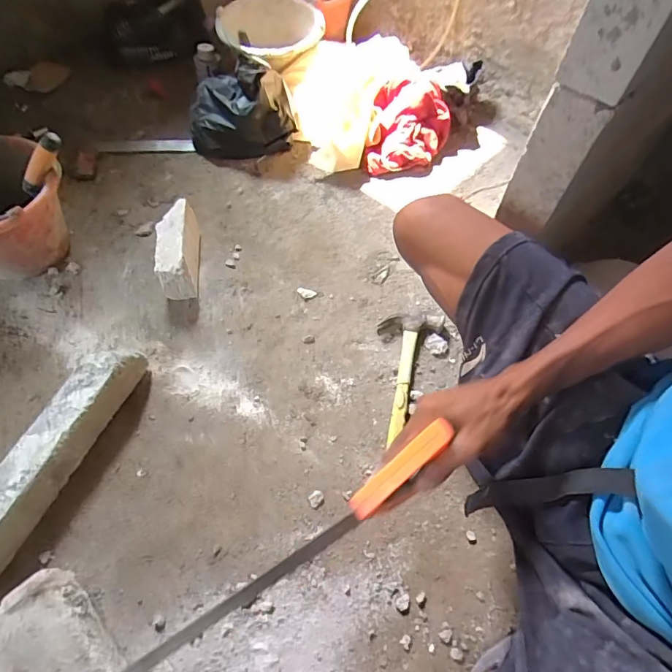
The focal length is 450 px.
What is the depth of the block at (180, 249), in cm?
83.4
